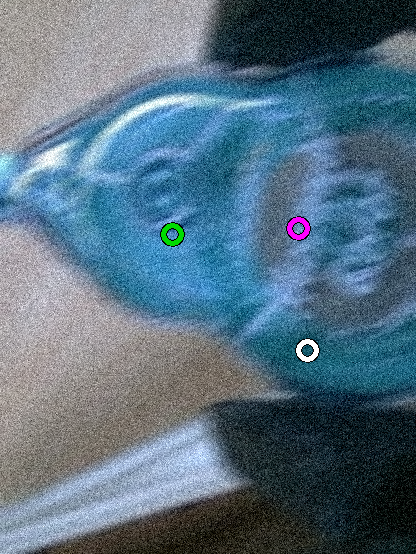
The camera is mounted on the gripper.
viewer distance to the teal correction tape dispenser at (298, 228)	8.8 cm
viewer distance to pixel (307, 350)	9.0 cm
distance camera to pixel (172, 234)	9.1 cm
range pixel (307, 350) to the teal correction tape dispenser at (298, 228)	1.7 cm
